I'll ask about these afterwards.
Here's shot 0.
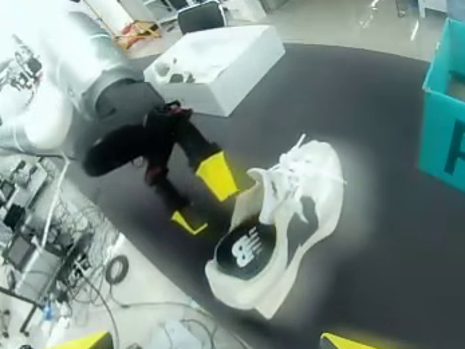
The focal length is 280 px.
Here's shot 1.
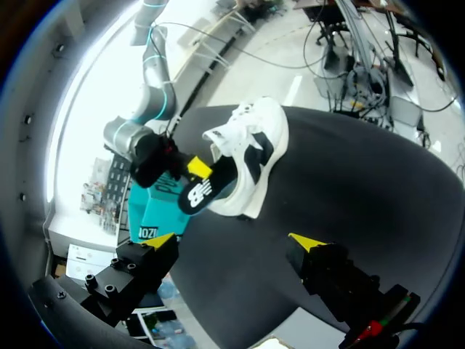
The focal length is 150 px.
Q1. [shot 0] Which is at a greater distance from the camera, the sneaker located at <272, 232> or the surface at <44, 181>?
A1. the surface at <44, 181>

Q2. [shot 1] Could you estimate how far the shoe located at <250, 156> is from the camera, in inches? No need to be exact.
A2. 10 inches

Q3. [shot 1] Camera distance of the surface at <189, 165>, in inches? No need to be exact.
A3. 10 inches

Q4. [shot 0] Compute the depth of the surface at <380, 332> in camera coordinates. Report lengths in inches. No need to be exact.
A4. 11 inches

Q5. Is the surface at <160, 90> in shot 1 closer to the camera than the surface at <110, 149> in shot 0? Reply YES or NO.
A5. NO

